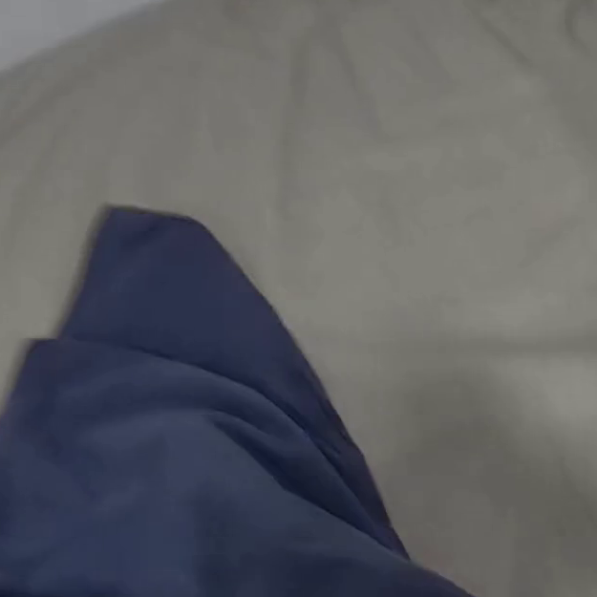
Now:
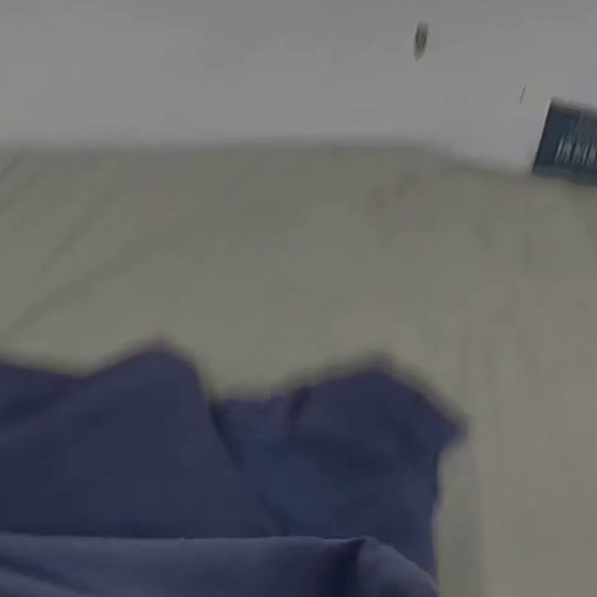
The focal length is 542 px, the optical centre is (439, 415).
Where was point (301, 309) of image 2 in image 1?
[168, 69]
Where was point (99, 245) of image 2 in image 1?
[26, 101]
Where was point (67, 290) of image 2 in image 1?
[7, 129]
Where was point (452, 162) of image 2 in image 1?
out of view
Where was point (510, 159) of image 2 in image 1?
out of view
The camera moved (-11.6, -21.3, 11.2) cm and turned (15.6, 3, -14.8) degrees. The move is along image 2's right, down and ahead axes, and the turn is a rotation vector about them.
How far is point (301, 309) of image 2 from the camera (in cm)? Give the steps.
Match in image 1: (168, 69)
Lens distortion: too large to triangulate
Depth ~ 41.9 cm
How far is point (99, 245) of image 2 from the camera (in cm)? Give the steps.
Match in image 1: (26, 101)
Lens distortion: too large to triangulate
Depth ~ 44.2 cm
